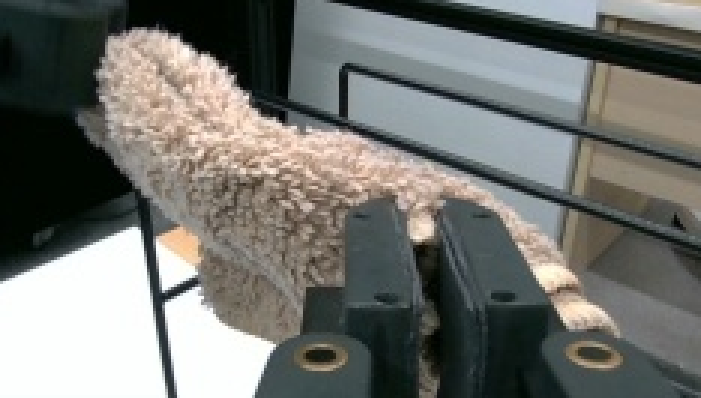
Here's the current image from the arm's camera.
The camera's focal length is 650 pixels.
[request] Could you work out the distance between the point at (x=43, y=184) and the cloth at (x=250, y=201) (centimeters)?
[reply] 165.5 cm
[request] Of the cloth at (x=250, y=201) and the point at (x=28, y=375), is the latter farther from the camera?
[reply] Yes
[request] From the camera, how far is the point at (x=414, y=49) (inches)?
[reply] 61.5 in
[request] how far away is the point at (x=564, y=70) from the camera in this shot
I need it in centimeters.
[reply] 133.1 cm
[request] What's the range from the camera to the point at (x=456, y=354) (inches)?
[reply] 3.3 in
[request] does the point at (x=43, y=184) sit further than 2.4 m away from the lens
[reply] No
